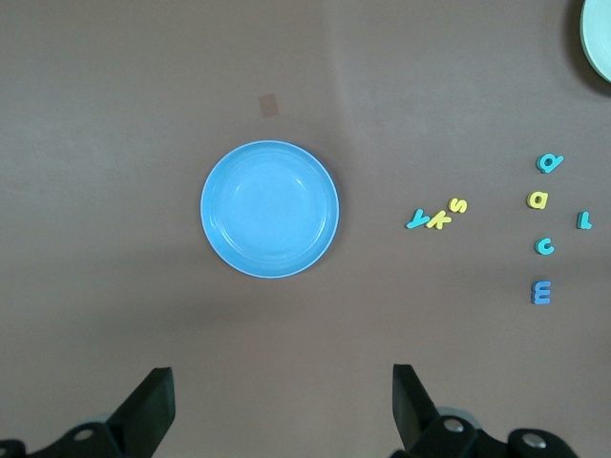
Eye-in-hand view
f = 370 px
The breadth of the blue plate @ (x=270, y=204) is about 19.6 centimeters.
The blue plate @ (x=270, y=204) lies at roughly 54.4 centimeters from the camera.
